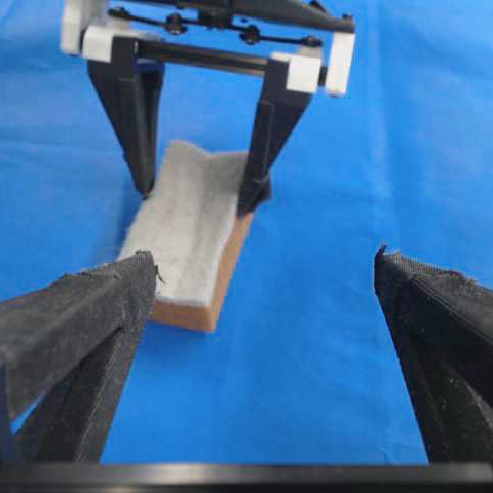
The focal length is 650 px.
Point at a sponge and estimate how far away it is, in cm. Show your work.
Location: (188, 223)
Endpoints: (157, 321), (214, 155)
Size in the image = √((214 − 157)² + (321 − 155)²) = 176 px
Physical size ≈ 9.9 cm
Distance = focal length × physical size ÷ size in the image = 650 × 9.9 ÷ 176 = 36.6 cm
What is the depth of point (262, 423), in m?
0.317
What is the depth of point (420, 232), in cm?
38.7
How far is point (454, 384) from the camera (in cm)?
13.3
